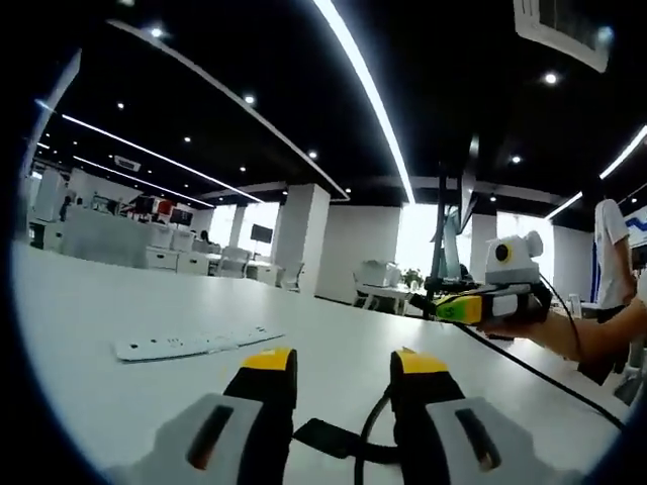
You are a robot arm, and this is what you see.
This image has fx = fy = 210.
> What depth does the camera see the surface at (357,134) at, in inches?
Approximately 115.9 in.
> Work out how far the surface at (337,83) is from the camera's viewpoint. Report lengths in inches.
Approximately 77.6 in.
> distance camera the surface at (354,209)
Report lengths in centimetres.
Approximately 552.7 cm.
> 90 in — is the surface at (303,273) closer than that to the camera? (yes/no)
No.
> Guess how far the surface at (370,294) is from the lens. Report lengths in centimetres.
Approximately 210.9 cm.
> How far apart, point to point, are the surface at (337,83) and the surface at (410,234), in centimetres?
Approximately 368.5 cm.
